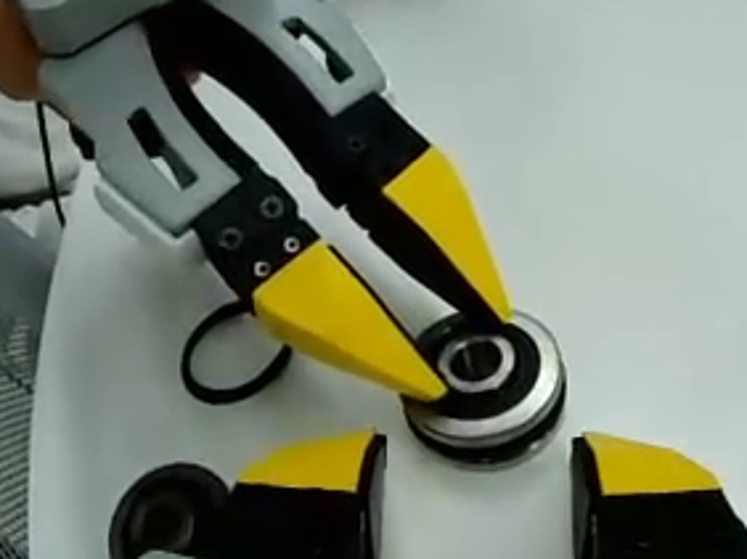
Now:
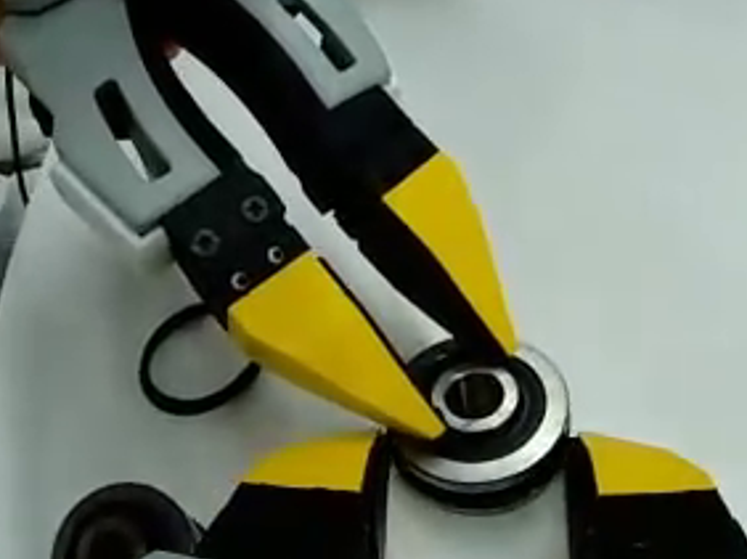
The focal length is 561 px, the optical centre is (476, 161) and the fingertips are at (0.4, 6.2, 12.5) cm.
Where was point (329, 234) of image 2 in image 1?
[341, 225]
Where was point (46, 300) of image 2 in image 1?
[91, 305]
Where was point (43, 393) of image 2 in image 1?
[93, 394]
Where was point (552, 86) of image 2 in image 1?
[551, 73]
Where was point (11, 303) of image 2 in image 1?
[58, 312]
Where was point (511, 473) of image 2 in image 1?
[511, 426]
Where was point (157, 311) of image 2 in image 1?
[197, 308]
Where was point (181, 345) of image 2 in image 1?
[219, 339]
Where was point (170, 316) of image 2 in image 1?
[210, 314]
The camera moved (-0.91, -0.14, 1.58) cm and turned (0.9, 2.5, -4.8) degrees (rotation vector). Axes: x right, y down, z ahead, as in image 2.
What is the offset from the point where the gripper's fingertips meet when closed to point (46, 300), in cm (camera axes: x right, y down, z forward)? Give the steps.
Match in image 1: (91, 305)
Lens distortion: large, but it mostly cancels out here
Corrected for the turn = (91, 305) rotated by (-0.9, -2.5, 4.8) degrees = (41, 284)
Parallax in y = 284 - 300 = -16 px
Pixels from centre = 284 - 161 = 123 px
Depth = (focal length × move down - pixels from centre × move ahead) / parallax = (561 × (-0.14) - 123 × 1.58) / (-16) = (-78.54 - 194.34) / (-16) = -272.88 / (-16) = 17.1 cm
Right of the camera ≈ -17.2 cm
Down from the camera ≈ 5.6 cm
From the fingertips = (right, down, depth) - fingertips = (-17.2, 5.6, 17.1) - (0.4, 6.2, 12.5) = (-17.6, -0.6, 4.6) cm
Is that point where the fingertips would close? no
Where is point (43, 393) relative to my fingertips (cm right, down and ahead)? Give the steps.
Match in image 1: (93, 394)
Lens distortion: too large to triangulate
Depth by eye ≈ 13.4 cm
Right of the camera ≈ -14.5 cm
Down from the camera ≈ 7.8 cm
From the fingertips = (right, down, depth) - fingertips = (-14.5, 7.8, 13.4) - (0.4, 6.2, 12.5) = (-14.9, 1.6, 0.9) cm
Is that point where the fingertips would close? no
